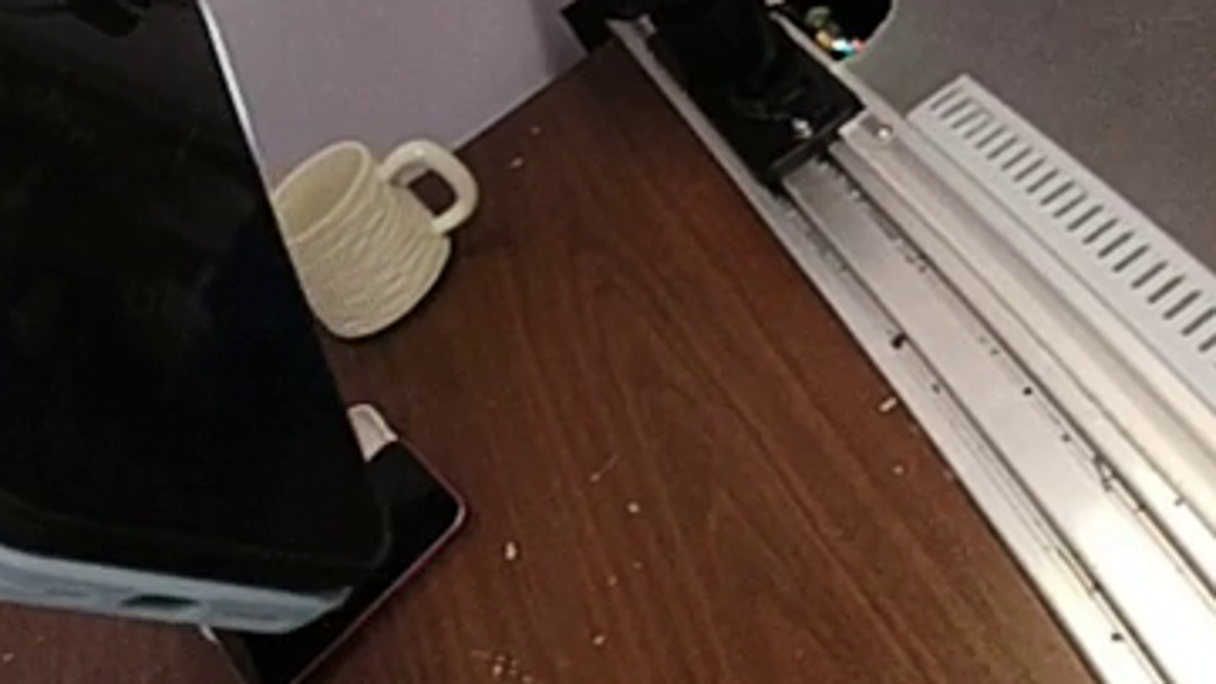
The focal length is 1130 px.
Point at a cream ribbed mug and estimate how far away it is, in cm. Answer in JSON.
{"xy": [365, 237], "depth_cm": 67.6}
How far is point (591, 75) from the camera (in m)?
0.778
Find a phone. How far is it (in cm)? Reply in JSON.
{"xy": [426, 513], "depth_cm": 54.9}
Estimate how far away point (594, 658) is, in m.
0.437
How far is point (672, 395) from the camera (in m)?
0.518
